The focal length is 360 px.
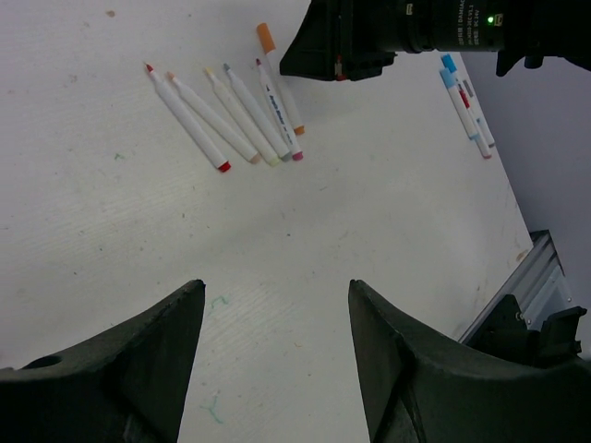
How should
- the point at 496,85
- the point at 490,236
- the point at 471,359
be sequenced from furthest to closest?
the point at 496,85, the point at 490,236, the point at 471,359

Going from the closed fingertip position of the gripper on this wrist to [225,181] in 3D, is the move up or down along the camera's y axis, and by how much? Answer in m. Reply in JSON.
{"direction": "up", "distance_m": 0.065}

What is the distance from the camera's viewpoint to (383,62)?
12.41 inches

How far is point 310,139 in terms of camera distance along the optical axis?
0.401 metres

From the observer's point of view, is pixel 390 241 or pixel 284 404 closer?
pixel 284 404

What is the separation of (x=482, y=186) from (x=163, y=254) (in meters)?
0.507

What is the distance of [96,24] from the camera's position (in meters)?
0.293

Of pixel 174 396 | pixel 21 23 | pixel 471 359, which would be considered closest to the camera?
pixel 471 359

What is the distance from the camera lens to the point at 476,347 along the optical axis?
19.67 inches

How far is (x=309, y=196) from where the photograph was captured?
1.278 ft

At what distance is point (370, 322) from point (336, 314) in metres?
0.287

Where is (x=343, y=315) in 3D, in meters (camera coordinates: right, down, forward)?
(0.047, 0.099, 0.394)

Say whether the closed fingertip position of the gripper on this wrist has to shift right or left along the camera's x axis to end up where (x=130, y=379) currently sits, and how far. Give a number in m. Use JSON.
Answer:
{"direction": "left", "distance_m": 0.029}

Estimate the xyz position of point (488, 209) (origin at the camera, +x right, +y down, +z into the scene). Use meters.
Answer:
(0.307, -0.025, 0.586)

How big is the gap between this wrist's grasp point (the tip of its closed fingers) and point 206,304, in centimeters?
18.5

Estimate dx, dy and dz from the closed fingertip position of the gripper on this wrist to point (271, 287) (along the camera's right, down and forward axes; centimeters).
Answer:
(-2.0, 3.7, 20.2)

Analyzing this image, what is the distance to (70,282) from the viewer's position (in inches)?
10.21

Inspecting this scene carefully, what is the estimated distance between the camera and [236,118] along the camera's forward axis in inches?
13.79

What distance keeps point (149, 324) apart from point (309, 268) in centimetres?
28.8

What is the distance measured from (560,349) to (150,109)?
497mm

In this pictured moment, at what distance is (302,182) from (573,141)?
0.498 meters

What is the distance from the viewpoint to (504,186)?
2.050ft

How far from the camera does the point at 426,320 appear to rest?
0.467 m

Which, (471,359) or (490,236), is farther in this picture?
(490,236)

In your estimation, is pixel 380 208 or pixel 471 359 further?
pixel 380 208

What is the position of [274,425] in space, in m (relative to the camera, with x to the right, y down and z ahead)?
(-0.025, 0.187, 0.331)

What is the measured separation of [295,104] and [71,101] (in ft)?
0.696
